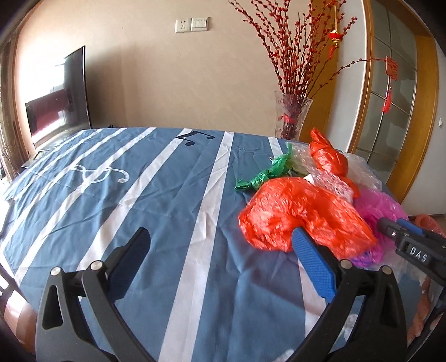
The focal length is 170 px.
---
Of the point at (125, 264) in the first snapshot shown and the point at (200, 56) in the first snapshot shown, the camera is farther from the point at (200, 56) in the first snapshot shown.
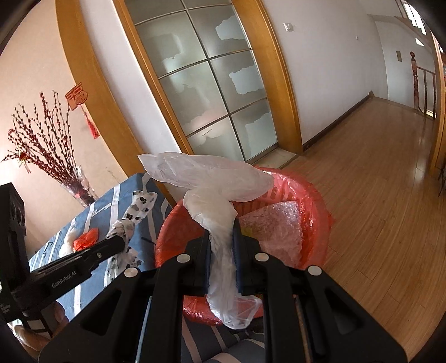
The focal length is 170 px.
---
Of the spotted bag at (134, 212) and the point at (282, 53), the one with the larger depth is the point at (282, 53).
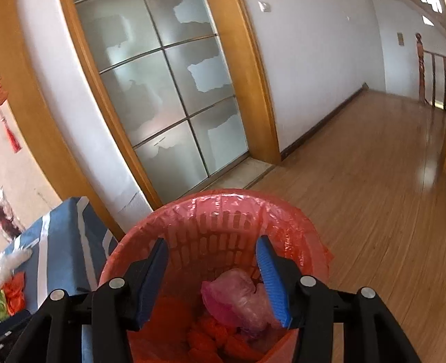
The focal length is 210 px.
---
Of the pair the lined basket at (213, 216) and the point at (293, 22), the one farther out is the point at (293, 22).
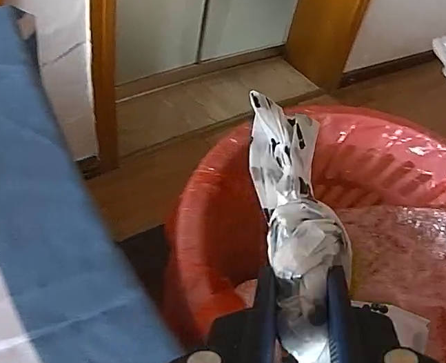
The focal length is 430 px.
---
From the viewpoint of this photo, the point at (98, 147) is 1167 mm away.
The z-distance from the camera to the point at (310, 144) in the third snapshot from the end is 1580 mm.
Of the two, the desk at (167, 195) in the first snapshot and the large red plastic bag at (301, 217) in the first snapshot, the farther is the desk.
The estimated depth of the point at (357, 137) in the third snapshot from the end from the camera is 1422 mm.
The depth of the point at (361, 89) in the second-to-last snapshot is 2577 mm.
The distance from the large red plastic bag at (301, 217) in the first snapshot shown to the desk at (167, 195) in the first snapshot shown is 194 mm.
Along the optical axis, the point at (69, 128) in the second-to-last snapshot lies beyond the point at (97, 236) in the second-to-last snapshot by 238 mm.
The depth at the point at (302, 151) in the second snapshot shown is 1541 mm.
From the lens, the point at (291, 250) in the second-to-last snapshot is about 241 mm away.
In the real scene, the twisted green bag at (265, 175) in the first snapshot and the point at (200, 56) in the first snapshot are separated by 755 mm, point to point.
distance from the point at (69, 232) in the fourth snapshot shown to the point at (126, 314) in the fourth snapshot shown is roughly 59 mm
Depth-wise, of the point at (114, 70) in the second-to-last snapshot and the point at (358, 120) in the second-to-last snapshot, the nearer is the point at (114, 70) in the second-to-last snapshot.
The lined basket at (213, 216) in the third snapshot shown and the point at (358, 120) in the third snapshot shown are 2353 mm apart.
